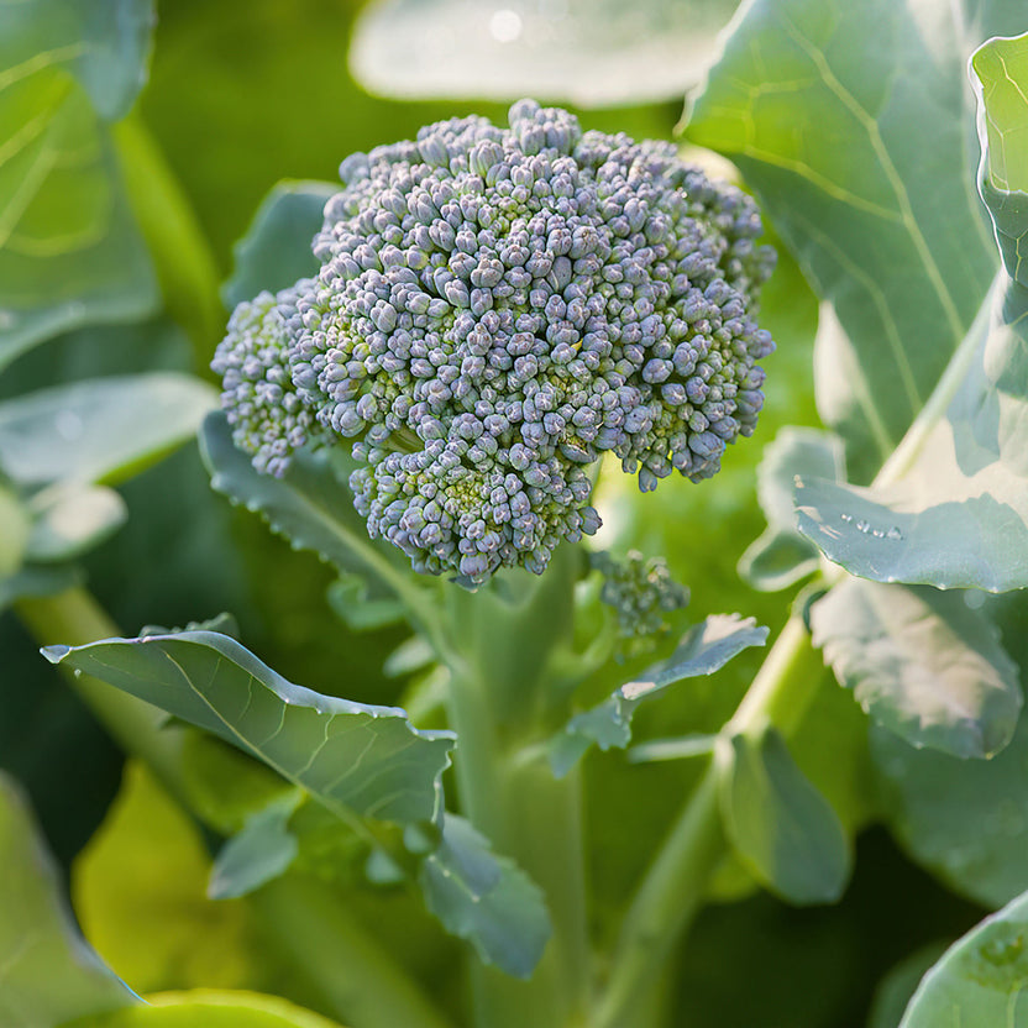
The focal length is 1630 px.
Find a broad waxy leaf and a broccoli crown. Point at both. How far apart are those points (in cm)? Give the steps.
Broad waxy leaf: pixel (278, 720), depth ≈ 26.9 cm
Broccoli crown: pixel (509, 332), depth ≈ 26.6 cm
Gap in the image plane ≈ 7.4 cm
Depth gap = 26.9 - 26.6 = 0.3 cm
Total distance = sqrt(gap in the image plane^2 + depth gap^2) = sqrt(7.4^2 + 0.3^2) = 7.4 cm
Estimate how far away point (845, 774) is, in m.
0.395
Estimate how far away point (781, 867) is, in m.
0.329
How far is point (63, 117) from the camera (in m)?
0.382
